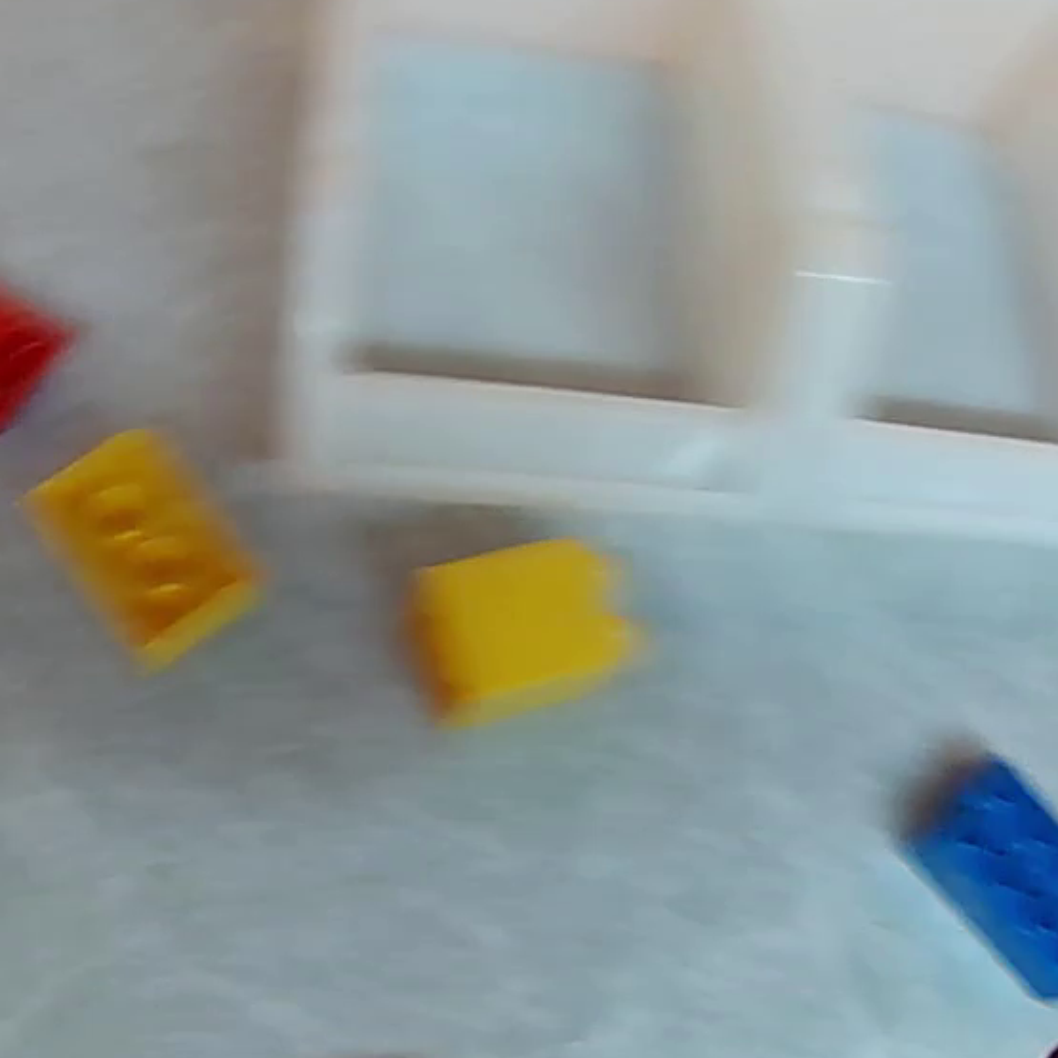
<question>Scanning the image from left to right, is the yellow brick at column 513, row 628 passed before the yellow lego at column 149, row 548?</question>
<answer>No.</answer>
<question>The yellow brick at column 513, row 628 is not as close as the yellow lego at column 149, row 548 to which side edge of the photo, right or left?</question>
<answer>Left.</answer>
